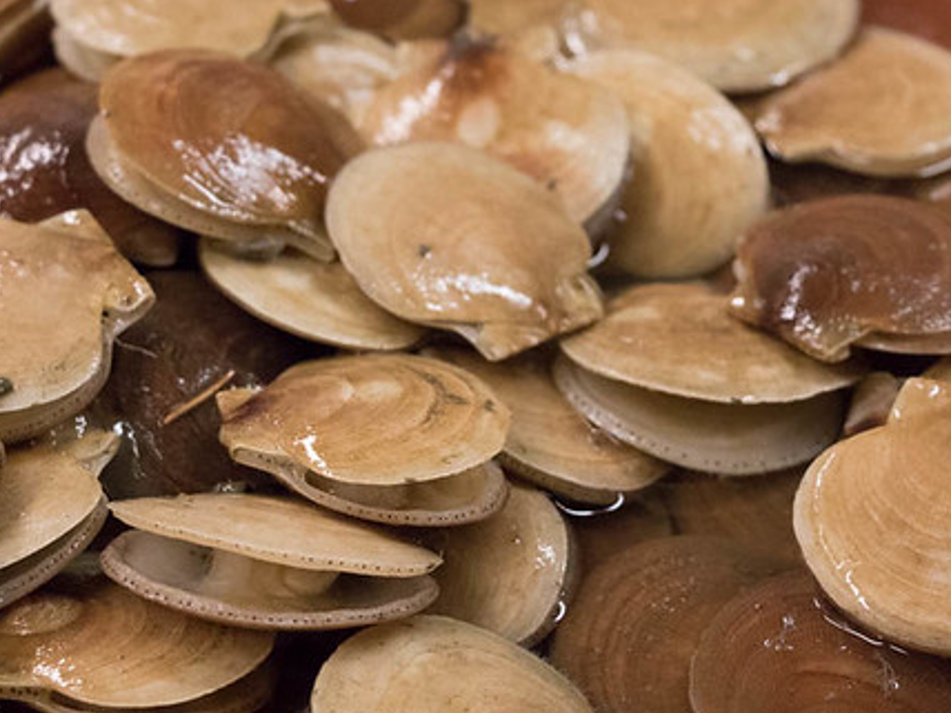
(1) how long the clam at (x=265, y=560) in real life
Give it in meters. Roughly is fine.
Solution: Measured end to end, the clam at (x=265, y=560) is approximately 0.10 meters.
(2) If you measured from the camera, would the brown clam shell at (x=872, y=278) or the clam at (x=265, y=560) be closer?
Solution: The nearer to the camera, of the brown clam shell at (x=872, y=278) and the clam at (x=265, y=560), is the clam.
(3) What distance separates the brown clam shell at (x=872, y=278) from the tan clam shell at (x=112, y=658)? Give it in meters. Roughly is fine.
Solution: Straight-line distance, the brown clam shell at (x=872, y=278) to the tan clam shell at (x=112, y=658): 0.29 meters.
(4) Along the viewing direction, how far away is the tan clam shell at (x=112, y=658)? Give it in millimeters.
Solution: The tan clam shell at (x=112, y=658) has a depth from the camera of 623 millimeters.
